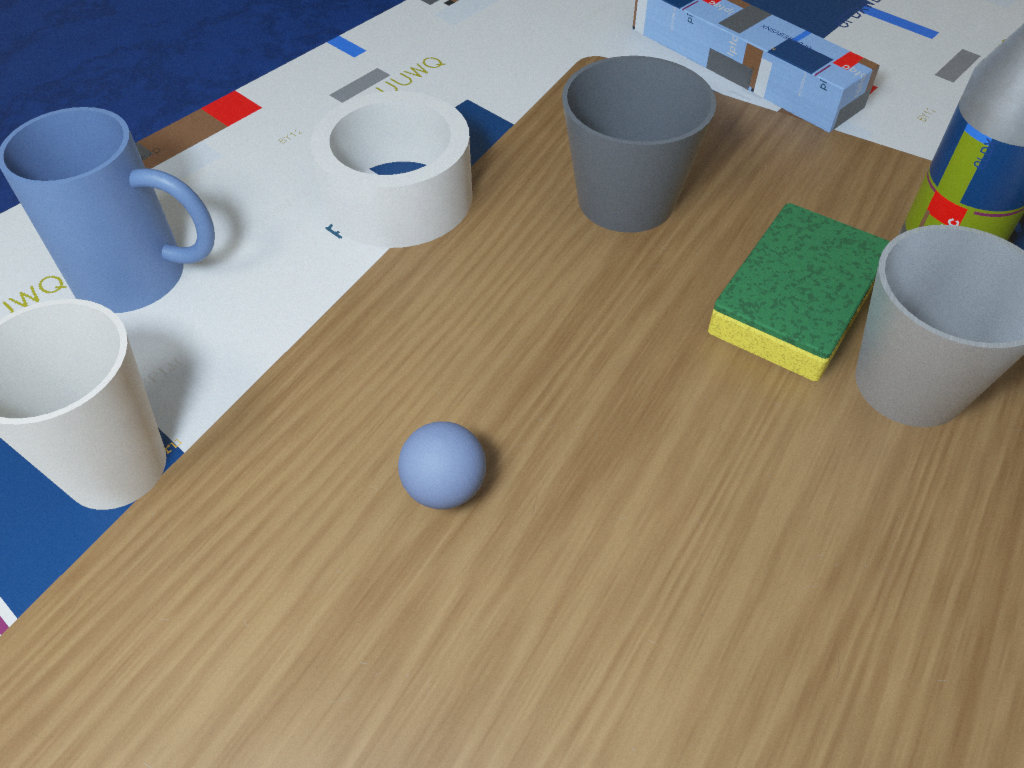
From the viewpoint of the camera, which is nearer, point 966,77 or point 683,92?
point 683,92

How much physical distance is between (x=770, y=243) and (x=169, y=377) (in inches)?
13.96

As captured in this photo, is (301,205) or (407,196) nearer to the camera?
(407,196)

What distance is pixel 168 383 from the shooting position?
48.3cm

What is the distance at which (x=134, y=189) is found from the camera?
0.473 meters

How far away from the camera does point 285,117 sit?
637 mm

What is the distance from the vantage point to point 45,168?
49.2 centimetres

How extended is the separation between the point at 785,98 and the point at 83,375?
502 mm

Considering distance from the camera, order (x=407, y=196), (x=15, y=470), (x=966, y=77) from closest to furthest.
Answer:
(x=15, y=470)
(x=407, y=196)
(x=966, y=77)

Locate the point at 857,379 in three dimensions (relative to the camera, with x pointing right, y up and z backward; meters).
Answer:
(0.190, 0.002, -0.476)

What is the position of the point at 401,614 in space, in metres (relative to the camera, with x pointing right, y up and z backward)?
(-0.051, -0.106, -0.398)

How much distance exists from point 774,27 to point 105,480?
54.6 cm

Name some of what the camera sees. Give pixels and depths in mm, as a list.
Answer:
- mug (101, 207): 461 mm

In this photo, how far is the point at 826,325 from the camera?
1.544ft

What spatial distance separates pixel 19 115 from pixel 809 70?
2064mm

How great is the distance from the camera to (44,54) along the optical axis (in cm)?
223.8

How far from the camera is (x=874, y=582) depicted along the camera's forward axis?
406 millimetres

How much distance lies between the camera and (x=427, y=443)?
1.330 ft
